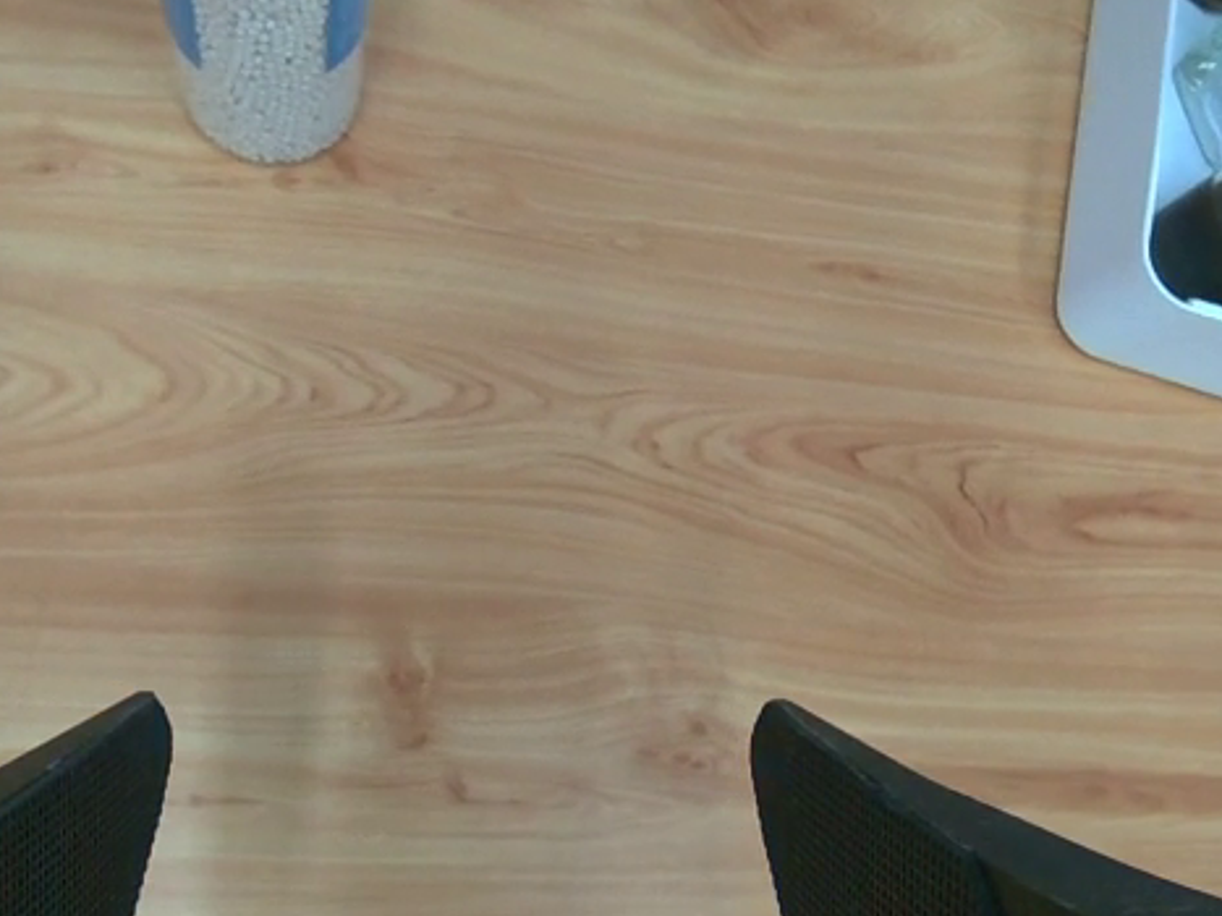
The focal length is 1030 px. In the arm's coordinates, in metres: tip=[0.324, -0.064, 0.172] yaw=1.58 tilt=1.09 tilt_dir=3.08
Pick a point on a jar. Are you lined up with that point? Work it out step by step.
Jar: pixel (268, 51)
Where the gripper would land, going straight down: (384, 783)
Offset right in the image ≈ -0.041 m
Offset up in the image ≈ 0.194 m
Image right, in the arm's axes = (cos(yaw), sin(yaw)) = (cos(1.58), sin(1.58)) = (-0.009, 1.000)
Image up, in the arm's axes = (-sin(yaw), cos(yaw)) = (-1.000, -0.009)
Move = offset right · image right + offset up · image up = -0.041 · (-0.009, 1.000) + 0.194 · (-1.000, -0.009) = (-0.194, -0.043) m
New position = tip + move = (0.324, -0.064) + (-0.194, -0.043) = (0.130, -0.107) m
Length of the move = √((-0.194)² + (-0.043)²) = 0.199 m
Lined up (within 0.02 m)? 0.199 ≥ 0.02, so no
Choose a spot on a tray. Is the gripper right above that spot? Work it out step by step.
Tray: pixel (1105, 194)
Where the gripper would land, going straight down: (384, 783)
Offset right in the image ≈ 0.244 m
Offset up in the image ≈ 0.204 m
Image right, in the arm's axes = (cos(yaw), sin(yaw)) = (cos(1.58), sin(1.58)) = (-0.009, 1.000)
Image up, in the arm's axes = (-sin(yaw), cos(yaw)) = (-1.000, -0.009)
Move = offset right · image right + offset up · image up = 0.244 · (-0.009, 1.000) + 0.204 · (-1.000, -0.009) = (-0.206, 0.242) m
New position = tip + move = (0.324, -0.064) + (-0.206, 0.242) = (0.118, 0.178) m
Length of the move = √((-0.206)² + 0.242²) = 0.318 m
Lined up (within 0.02 m)? 0.318 ≥ 0.02, so no
